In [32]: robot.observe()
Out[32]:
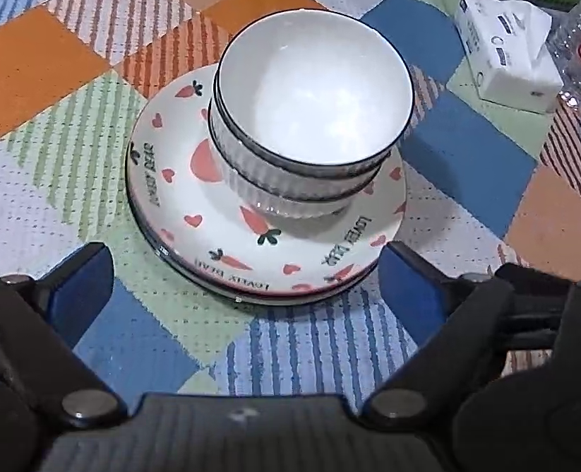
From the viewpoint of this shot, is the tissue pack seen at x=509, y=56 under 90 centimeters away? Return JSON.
{"answer": true}

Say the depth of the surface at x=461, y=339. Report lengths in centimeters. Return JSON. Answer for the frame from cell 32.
{"answer_cm": 8.4}

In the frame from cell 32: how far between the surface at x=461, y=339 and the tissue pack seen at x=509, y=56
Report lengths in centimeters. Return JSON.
{"answer_cm": 49.8}

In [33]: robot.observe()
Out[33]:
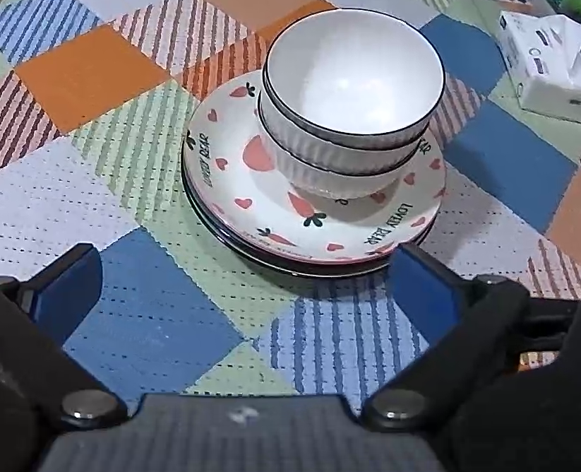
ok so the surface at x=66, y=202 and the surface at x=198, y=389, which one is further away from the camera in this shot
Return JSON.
{"answer": "surface at x=66, y=202"}

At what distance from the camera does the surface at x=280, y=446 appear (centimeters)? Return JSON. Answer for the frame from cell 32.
{"answer_cm": 5.8}

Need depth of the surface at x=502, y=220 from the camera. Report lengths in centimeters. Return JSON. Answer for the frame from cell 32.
{"answer_cm": 44.8}

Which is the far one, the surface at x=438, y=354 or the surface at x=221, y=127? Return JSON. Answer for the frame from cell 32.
{"answer": "surface at x=221, y=127"}

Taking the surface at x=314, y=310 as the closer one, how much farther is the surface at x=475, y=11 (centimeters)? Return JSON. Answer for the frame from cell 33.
{"answer_cm": 27.3}

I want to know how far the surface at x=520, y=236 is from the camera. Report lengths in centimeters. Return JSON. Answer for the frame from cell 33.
{"answer_cm": 42.9}

